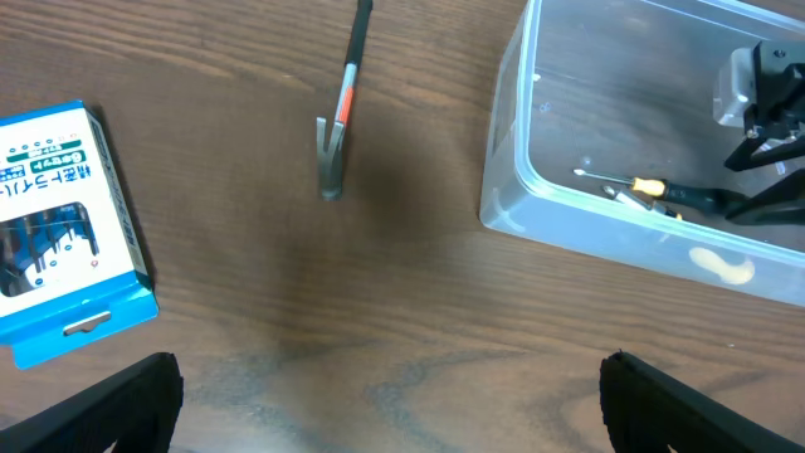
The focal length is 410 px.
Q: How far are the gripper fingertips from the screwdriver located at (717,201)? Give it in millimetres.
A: 346
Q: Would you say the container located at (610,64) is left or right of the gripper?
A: right
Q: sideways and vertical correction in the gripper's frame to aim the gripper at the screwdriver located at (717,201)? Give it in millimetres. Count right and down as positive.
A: 252, 53
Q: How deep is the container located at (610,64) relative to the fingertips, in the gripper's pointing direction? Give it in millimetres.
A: 333
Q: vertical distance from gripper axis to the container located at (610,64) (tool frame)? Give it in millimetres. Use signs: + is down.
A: -42
